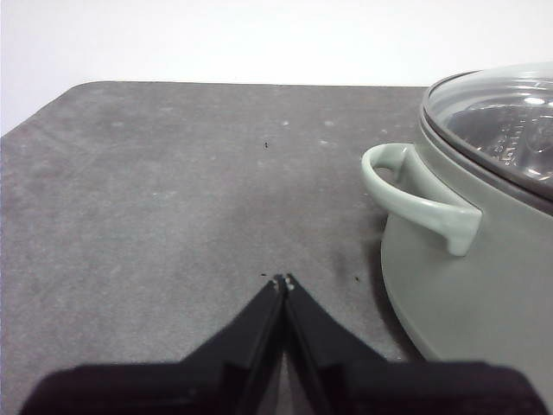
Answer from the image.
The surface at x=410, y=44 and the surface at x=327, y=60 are 0.15m apart.
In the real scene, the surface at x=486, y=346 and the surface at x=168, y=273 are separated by 0.22m, point to point.
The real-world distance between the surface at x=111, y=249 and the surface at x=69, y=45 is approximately 0.55m.
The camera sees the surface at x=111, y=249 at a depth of 0.33m.
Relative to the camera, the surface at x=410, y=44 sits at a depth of 0.71m.
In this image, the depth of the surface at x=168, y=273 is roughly 0.31m.
